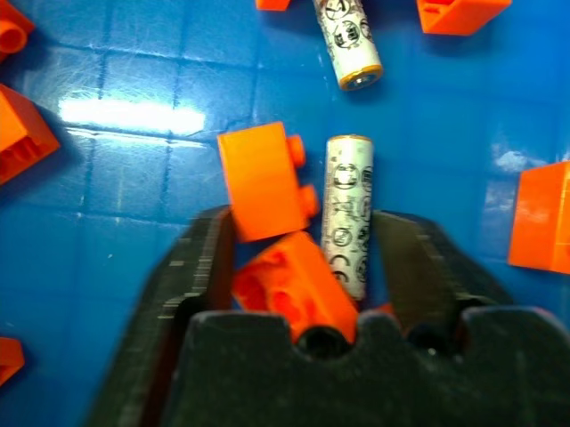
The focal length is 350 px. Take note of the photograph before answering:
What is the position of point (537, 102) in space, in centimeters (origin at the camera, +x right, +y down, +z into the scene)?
(8.6, -3.7, 11.6)

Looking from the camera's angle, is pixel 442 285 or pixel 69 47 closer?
pixel 442 285

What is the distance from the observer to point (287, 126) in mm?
113

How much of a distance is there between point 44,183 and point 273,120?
74mm

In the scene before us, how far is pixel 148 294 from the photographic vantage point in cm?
6.7

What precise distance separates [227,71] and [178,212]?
4.8 centimetres

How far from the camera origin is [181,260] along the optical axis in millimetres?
77

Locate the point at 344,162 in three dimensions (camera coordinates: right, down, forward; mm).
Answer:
(18, -15, 101)

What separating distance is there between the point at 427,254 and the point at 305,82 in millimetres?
68

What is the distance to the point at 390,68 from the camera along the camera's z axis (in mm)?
115

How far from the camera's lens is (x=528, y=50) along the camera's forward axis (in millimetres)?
117

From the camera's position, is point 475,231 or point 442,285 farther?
point 475,231

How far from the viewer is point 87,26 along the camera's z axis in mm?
111

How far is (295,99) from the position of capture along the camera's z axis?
114 mm

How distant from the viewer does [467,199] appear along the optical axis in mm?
112

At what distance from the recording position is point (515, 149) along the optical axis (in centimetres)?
11.4

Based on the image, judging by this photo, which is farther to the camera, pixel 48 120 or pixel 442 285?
pixel 48 120

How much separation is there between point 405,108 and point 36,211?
0.121 meters

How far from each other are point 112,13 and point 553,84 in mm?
148

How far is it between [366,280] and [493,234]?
1.70 inches

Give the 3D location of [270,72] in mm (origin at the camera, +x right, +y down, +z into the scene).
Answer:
(-3, -46, 114)
